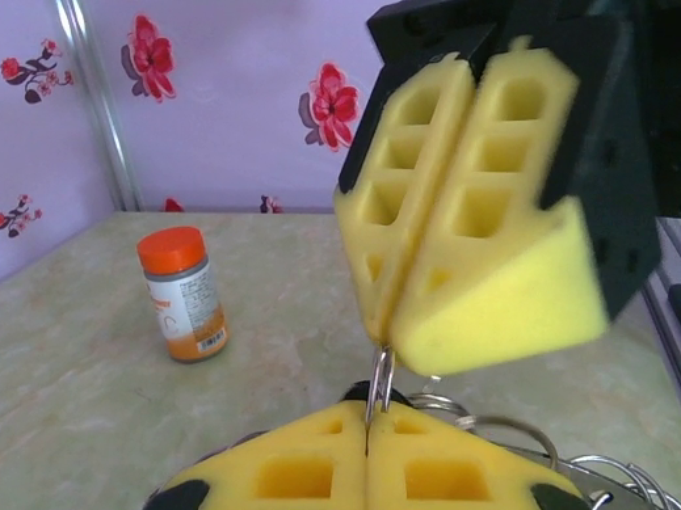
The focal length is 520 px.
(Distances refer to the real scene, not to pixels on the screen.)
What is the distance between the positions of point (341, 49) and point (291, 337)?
39.2 centimetres

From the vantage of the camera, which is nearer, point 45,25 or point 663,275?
point 663,275

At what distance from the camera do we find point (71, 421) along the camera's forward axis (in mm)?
408

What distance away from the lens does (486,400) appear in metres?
0.37

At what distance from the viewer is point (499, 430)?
1.143 ft

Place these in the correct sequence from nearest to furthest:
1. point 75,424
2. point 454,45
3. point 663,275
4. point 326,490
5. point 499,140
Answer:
1. point 326,490
2. point 499,140
3. point 454,45
4. point 75,424
5. point 663,275

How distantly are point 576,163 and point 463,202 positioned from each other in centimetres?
2.1

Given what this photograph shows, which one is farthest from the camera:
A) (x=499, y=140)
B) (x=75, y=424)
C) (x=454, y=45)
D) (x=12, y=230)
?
(x=12, y=230)

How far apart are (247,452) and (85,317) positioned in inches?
21.01

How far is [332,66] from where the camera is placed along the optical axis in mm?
672

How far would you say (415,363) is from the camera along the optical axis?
94 millimetres

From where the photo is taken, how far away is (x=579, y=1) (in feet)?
0.31

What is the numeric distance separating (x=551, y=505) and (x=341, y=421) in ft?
0.11

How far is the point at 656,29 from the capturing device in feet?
0.36

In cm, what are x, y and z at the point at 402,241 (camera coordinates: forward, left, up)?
(9.8, -1.2, 0.3)

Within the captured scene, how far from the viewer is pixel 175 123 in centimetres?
77.7

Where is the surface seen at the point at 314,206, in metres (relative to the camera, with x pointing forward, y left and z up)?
(0.779, 0.039, 0.074)

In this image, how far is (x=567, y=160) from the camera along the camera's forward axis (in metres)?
0.08

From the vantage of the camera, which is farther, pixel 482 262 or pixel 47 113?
pixel 47 113

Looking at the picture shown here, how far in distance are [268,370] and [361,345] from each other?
0.267 feet

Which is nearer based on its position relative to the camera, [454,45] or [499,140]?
[499,140]

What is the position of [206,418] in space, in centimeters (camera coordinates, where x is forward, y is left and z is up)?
(39.4, 10.0, -12.3)

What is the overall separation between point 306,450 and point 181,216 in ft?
2.41
